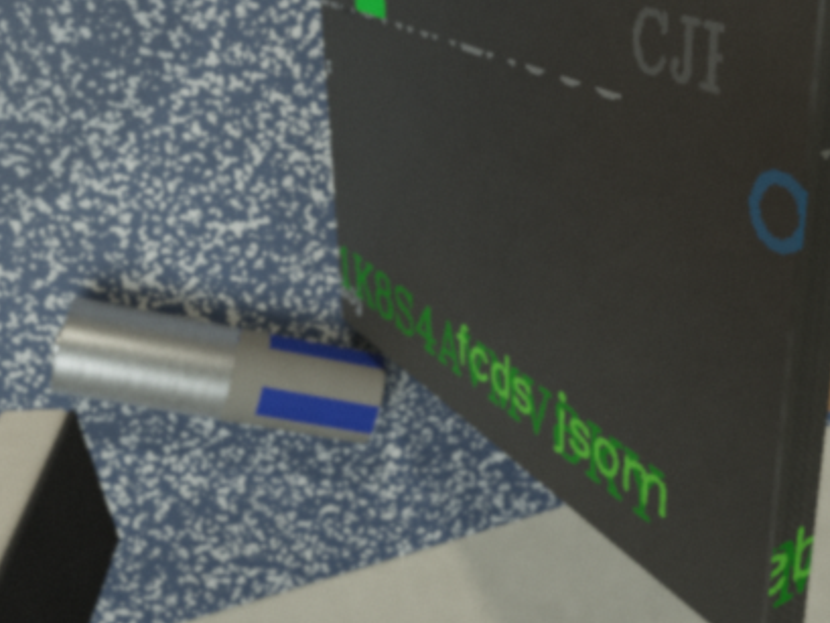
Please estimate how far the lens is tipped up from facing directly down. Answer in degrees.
26
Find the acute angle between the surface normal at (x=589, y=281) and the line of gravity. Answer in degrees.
67
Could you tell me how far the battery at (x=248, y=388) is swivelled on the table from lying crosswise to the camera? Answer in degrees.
16
